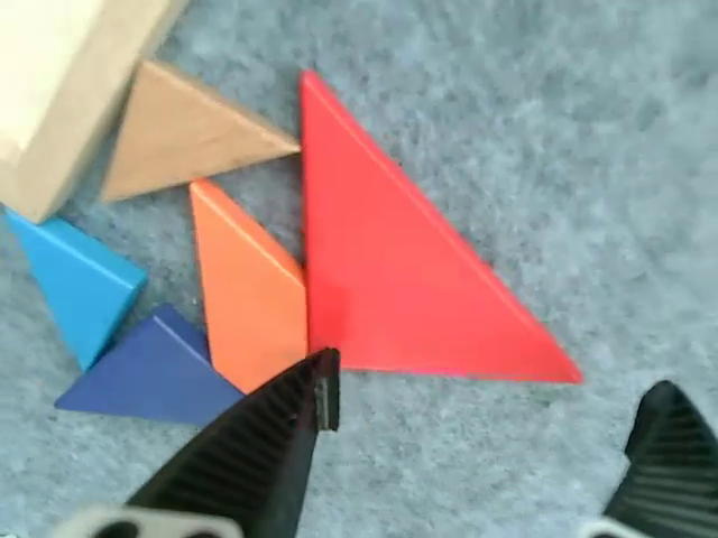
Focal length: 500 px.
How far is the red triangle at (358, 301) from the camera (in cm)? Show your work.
Real size ~ 4.6 cm
Endpoints: (310, 345), (447, 222)
Apparent size = sqrt((447 - 310)**2 + (345 - 222)**2) = 184 px
Depth = focal length * real size / apparent size = 500 * 4.6 / 184 = 12.5 cm
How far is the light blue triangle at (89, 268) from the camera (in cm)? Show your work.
Real size ~ 2.0 cm
Endpoints: (42, 291), (117, 255)
Apparent size = sqrt((117 - 42)**2 + (291 - 255)**2) = 83 px
Depth = focal length * real size / apparent size = 500 * 2.0 / 83 = 12.0 cm
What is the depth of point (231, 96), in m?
0.112
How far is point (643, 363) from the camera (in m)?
0.133
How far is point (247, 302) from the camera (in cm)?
12.2
